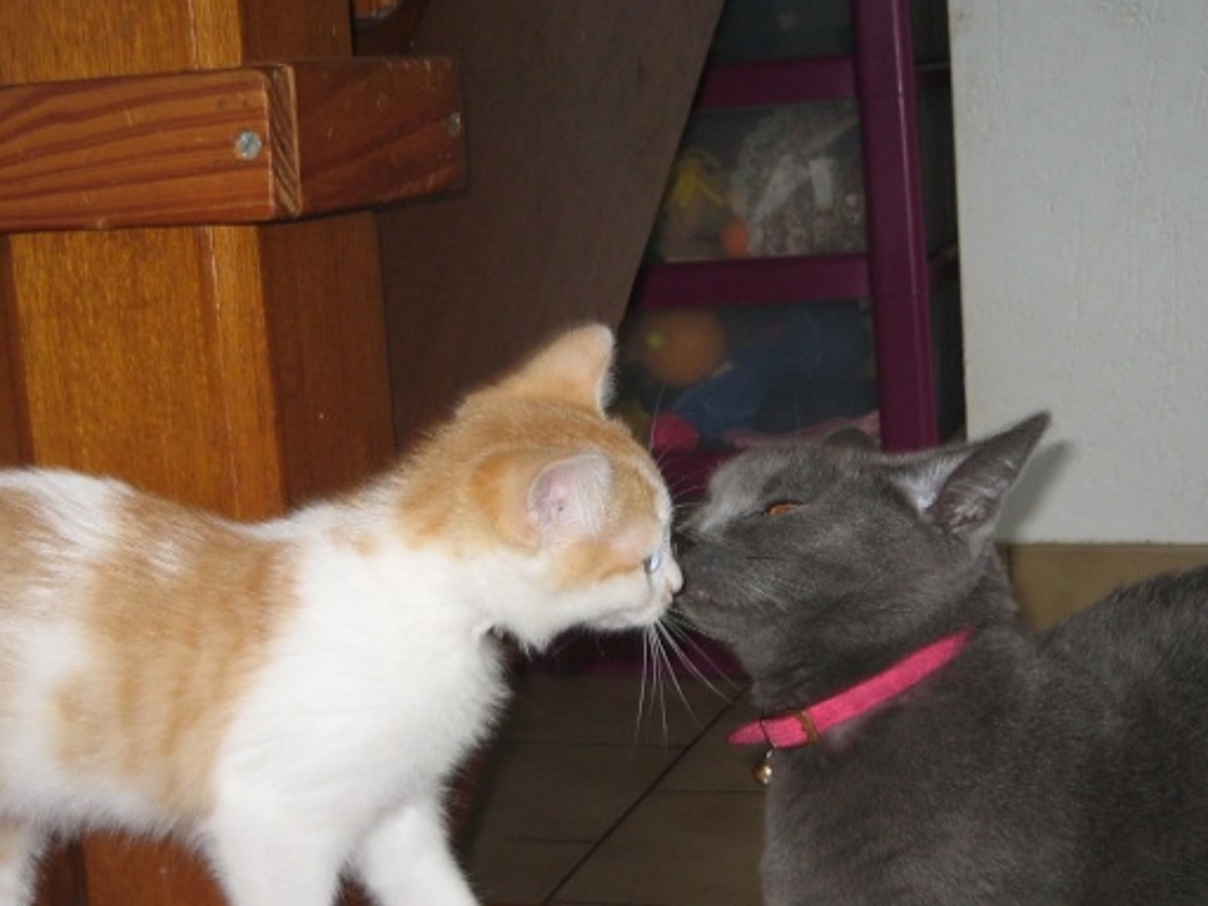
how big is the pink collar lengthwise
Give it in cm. close to 9.5 cm
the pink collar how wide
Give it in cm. Around 1.0 cm, I'd say.
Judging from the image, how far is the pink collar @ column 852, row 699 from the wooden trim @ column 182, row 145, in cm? I'd say 31.2 cm.
